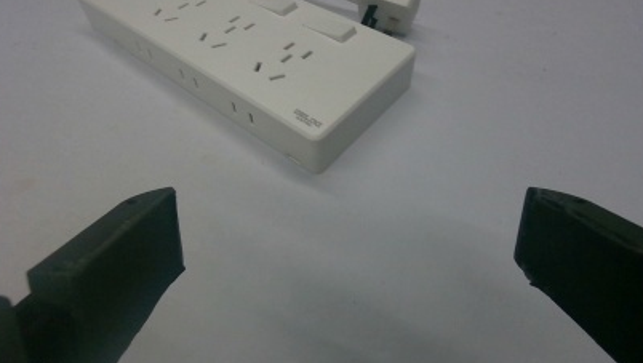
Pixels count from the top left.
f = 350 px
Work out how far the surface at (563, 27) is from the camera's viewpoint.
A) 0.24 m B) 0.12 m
A)
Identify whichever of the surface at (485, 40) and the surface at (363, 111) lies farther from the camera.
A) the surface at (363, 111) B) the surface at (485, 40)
B)
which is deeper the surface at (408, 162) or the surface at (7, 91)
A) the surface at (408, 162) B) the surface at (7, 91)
B)
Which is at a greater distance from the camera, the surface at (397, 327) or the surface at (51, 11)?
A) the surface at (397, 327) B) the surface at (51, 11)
B)
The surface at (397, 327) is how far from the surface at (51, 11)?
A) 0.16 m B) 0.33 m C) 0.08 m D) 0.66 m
B)
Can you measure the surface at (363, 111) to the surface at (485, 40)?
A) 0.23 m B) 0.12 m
B)
